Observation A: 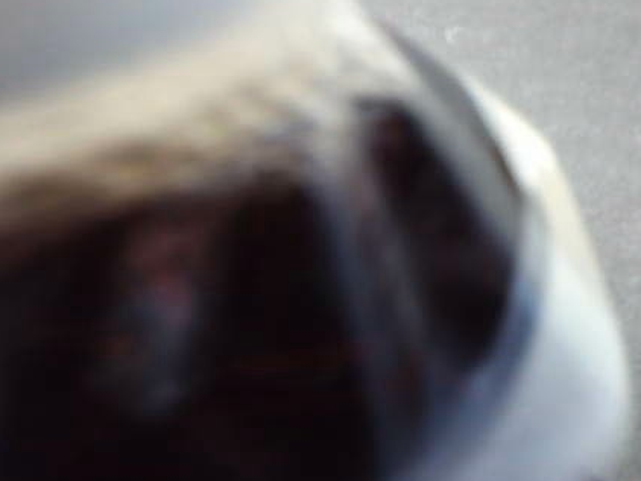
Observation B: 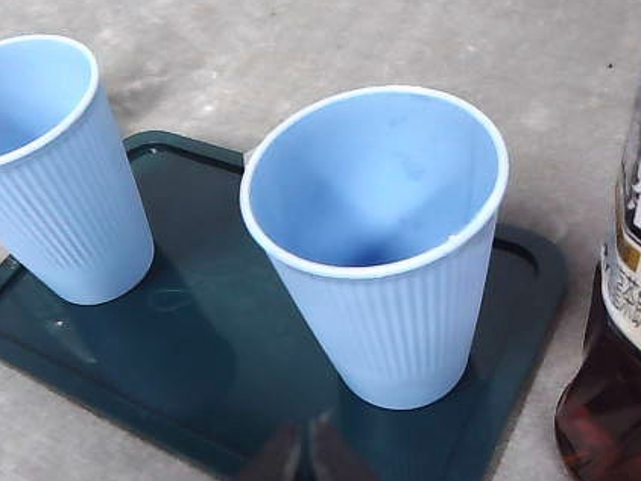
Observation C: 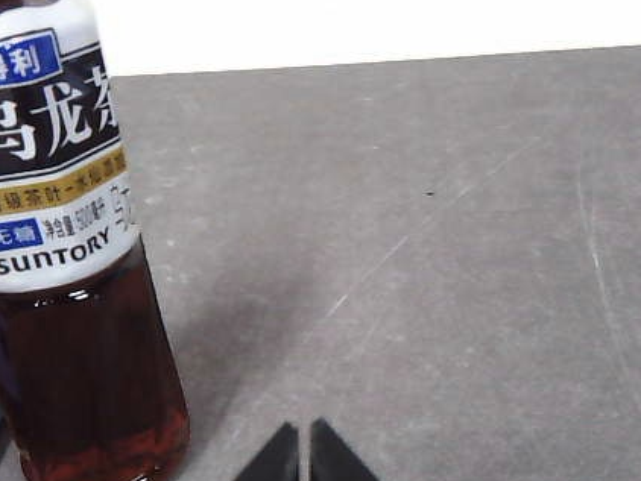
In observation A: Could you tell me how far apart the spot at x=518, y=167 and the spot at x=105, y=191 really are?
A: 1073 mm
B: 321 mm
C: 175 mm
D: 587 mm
C

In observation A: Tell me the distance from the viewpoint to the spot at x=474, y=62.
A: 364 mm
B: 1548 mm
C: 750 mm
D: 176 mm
A

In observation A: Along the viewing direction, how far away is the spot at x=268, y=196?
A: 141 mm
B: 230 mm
B

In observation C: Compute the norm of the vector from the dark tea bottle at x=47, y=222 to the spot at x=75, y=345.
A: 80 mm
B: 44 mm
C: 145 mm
B

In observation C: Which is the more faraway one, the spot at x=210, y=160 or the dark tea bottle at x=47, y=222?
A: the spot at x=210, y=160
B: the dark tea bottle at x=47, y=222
A

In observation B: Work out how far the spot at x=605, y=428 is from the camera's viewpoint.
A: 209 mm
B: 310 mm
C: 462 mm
A

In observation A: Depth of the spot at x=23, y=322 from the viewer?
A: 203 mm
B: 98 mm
A

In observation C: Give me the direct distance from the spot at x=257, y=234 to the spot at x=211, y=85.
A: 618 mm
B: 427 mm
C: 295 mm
C

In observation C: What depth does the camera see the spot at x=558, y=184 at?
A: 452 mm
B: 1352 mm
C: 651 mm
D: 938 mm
A

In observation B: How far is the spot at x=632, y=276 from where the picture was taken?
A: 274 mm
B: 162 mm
B

